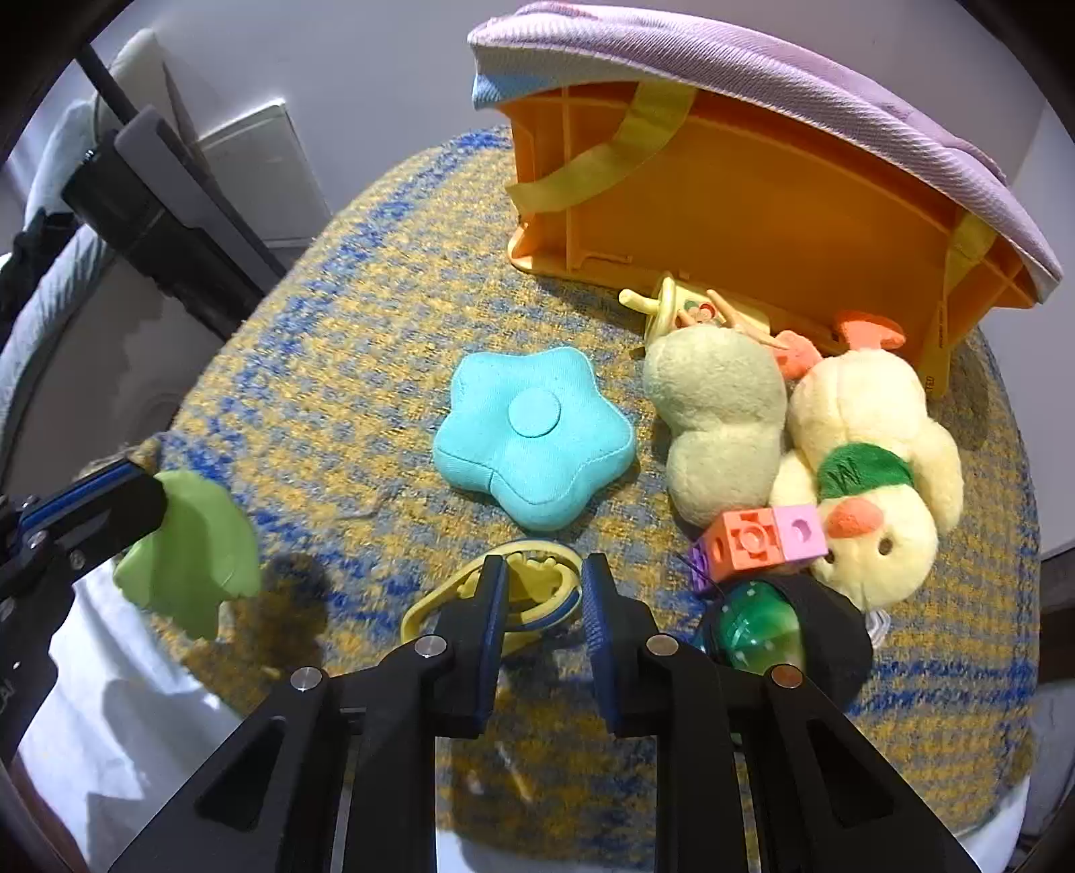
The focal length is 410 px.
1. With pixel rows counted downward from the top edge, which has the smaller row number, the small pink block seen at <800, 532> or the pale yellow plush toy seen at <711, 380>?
The pale yellow plush toy.
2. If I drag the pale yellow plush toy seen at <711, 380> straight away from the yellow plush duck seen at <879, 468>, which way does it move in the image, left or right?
Left.
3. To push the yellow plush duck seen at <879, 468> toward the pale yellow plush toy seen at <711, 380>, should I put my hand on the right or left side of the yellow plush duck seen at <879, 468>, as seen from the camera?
Right.
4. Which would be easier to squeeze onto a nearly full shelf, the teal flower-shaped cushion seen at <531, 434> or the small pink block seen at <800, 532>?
The small pink block.
